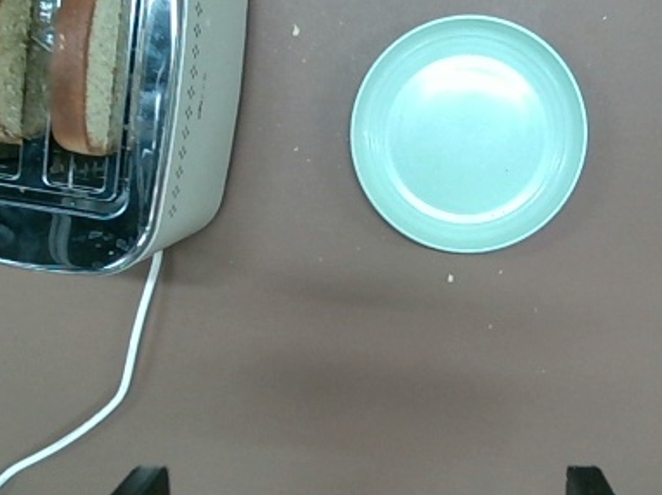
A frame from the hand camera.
Which half of the frame is the better place to drop a tool that must not touch the toaster, right or left? Return JSON.
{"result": "right"}
Would swinging the camera right bring the toaster closer to the middle of the image? Return JSON.
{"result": "no"}
